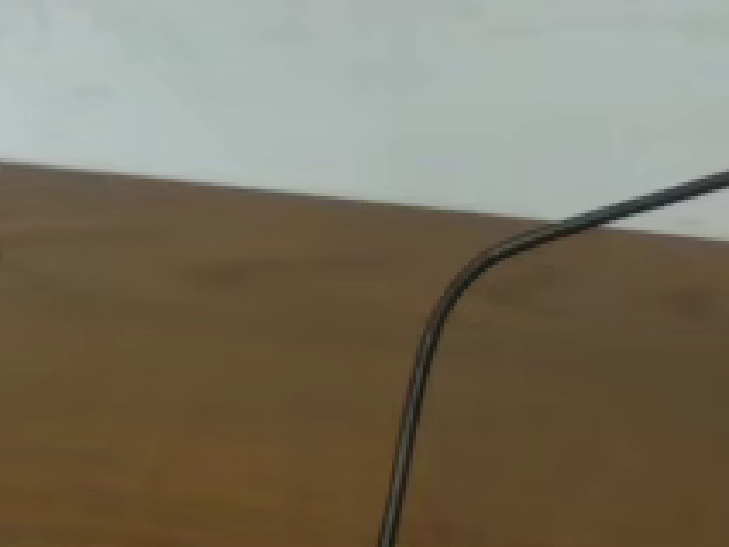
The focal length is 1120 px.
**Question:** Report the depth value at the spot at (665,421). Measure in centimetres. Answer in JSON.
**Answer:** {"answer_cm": 43}

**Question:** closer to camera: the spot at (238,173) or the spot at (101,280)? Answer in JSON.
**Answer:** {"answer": "spot at (101,280)"}

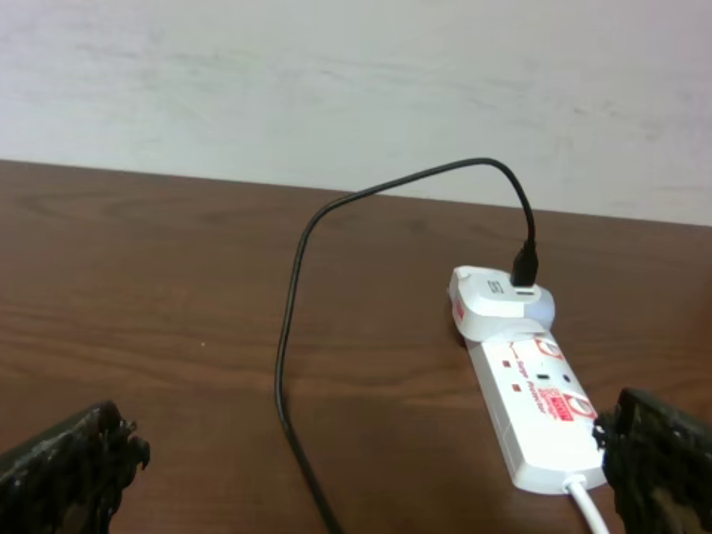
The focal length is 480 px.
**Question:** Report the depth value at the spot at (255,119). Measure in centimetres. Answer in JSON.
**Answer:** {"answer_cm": 57}

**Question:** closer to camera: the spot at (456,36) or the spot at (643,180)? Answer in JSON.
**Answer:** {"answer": "spot at (456,36)"}

